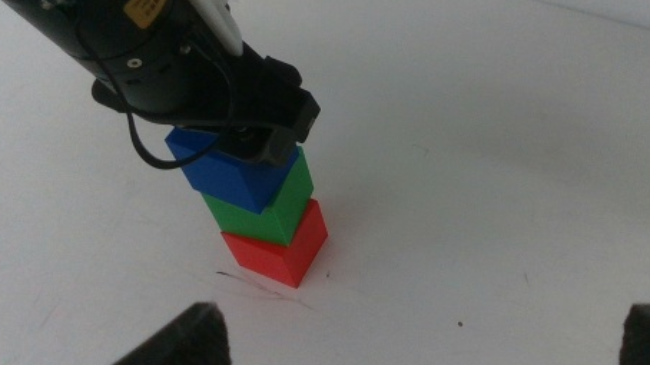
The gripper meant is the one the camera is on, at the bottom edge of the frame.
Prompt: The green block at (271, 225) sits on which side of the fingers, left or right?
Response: left

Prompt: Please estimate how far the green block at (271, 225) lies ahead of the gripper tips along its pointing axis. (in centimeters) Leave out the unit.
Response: 28.0

